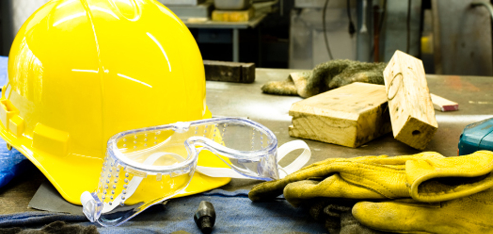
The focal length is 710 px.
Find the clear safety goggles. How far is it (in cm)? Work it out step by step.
Position in the image: (177, 160)
Edge pixels: (82, 194), (302, 141)
Size in the image = √((302 − 82)² + (194 − 141)²) = 226 px
Physical size ≈ 19.8 cm
Distance = focal length × physical size ÷ size in the image = 710 × 19.8 ÷ 226 = 62.2 cm
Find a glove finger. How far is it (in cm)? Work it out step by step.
Position in the image: (327, 190)
Edge pixels: (283, 191), (384, 196)
Size in the image = √((384 − 283)² + (196 − 191)²) = 101 px
Physical size ≈ 8.1 cm
Distance = focal length × physical size ÷ size in the image = 710 × 8.1 ÷ 101 = 56.9 cm
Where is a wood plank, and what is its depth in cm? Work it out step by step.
Position in the image: (410, 101)
Edge pixels: (399, 50), (420, 149)
Size in the image = √((420 − 399)² + (149 − 50)²) = 101 px
Physical size ≈ 10.8 cm
Distance = focal length × physical size ÷ size in the image = 710 × 10.8 ÷ 101 = 75.9 cm
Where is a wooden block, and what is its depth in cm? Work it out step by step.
Position in the image: (342, 115)
Edge pixels: (289, 127), (388, 109)
Size in the image = √((388 − 289)² + (127 − 109)²) = 101 px
Physical size ≈ 11.1 cm
Distance = focal length × physical size ÷ size in the image = 710 × 11.1 ÷ 101 = 78.0 cm
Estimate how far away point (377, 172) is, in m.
0.57
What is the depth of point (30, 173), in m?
0.69
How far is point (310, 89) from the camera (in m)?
0.96
